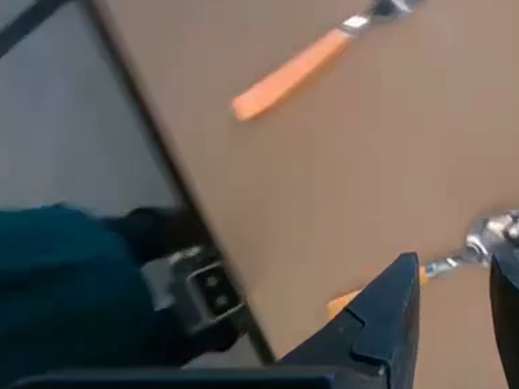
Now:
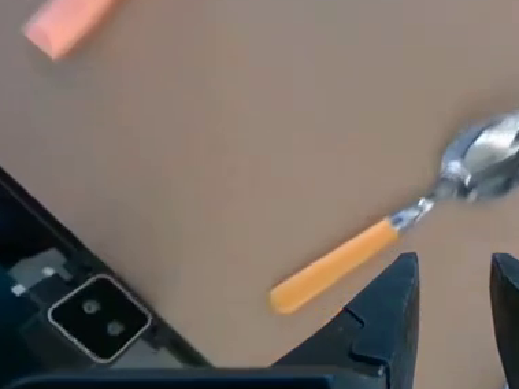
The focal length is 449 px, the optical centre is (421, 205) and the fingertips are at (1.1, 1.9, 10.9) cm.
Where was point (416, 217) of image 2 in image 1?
[444, 271]
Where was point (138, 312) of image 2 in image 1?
[237, 295]
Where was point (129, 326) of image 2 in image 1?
[230, 301]
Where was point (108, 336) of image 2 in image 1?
[216, 304]
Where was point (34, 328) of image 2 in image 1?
[180, 283]
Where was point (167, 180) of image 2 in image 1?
[282, 208]
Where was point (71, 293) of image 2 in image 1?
[201, 270]
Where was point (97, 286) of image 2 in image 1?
[216, 270]
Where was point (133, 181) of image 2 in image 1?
[260, 205]
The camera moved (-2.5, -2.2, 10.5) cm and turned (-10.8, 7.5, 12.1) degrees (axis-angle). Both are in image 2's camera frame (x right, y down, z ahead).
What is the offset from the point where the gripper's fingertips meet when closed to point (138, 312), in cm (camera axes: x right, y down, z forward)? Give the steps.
Match in image 1: (237, 295)
Lens distortion: small
Corrected for the turn = (237, 295) rotated by (10.8, -7.5, -12.1) degrees = (186, 256)
Disparity in y = 256 − 312 = -56 px
Pixels from centre = 256 − 205 = 51 px
Depth = (focal length × move down − pixels from centre × move ahead) / disparity = (449 × (-2.2) − 51 × 10.5) / (-56) = (-987.8 − 535.5) / (-56) = -1523.3 / (-56) = 27.2 cm
Right of the camera ≈ -17.3 cm
Down from the camera ≈ 6.6 cm
Offset = (right, down, depth) − fingertips = (-17.3, 6.6, 27.2) − (1.1, 1.9, 10.9) = (-18.4, 4.7, 16.3) cm
If I closed now, would that point be between the fingertips? no
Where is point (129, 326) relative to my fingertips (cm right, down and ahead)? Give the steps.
Match in image 1: (230, 301)
Lens distortion: small
Corrected for the turn = (230, 301) rotated by (10.8, -7.5, -12.1) degrees = (181, 264)
Disparity in y = 264 − 326 = -62 px
Pixels from centre = 264 − 205 = 59 px
Depth = (focal length × move down − pixels from centre × move ahead) / disparity = (449 × (-2.2) − 59 × 10.5) / (-62) = (-987.8 − 619.5) / (-62) = -1607.3 / (-62) = 25.9 cm
Right of the camera ≈ -17.0 cm
Down from the camera ≈ 7.1 cm
Offset = (right, down, depth) − fingertips = (-17.0, 7.1, 25.9) − (1.1, 1.9, 10.9) = (-18.1, 5.2, 15.0) cm
If I closed now, would that point be between the fingertips? no
